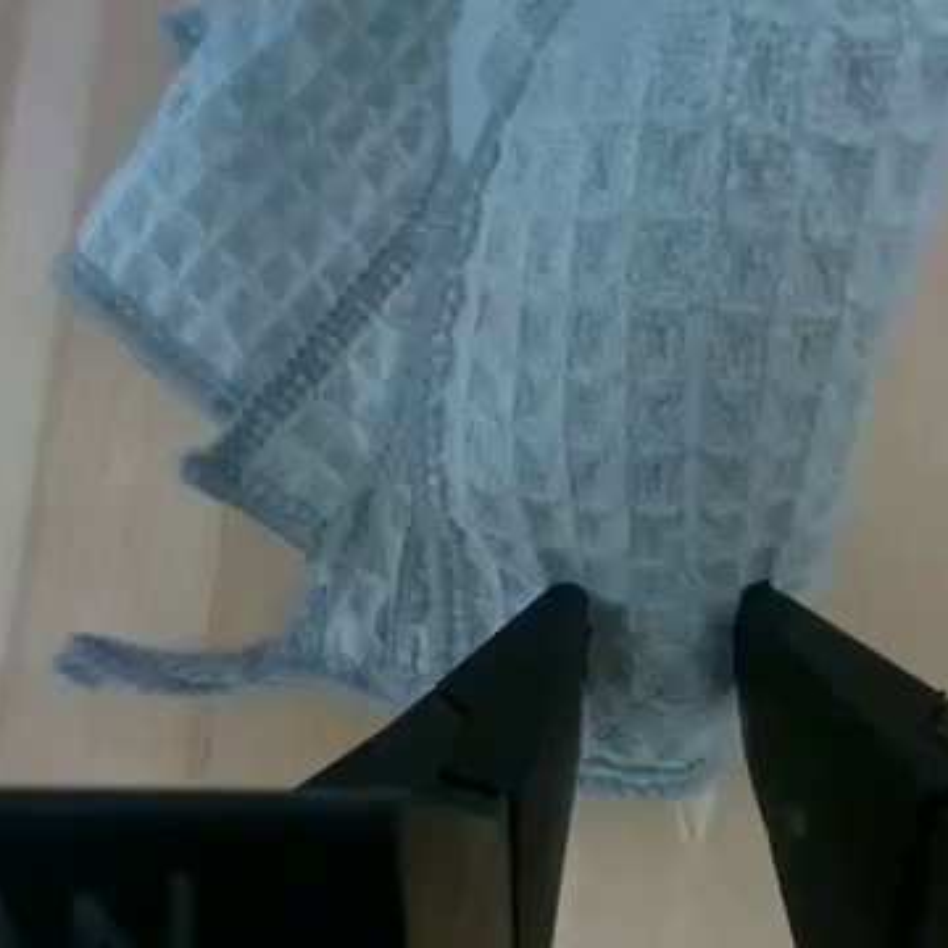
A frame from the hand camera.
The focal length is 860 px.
<question>Tell me how the hand must move, in its own frame, to be at the grey waffle-weave towel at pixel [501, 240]. I need it in cm.</question>
<answer>left by 2.1, up by 4.8, forward by 1.1</answer>
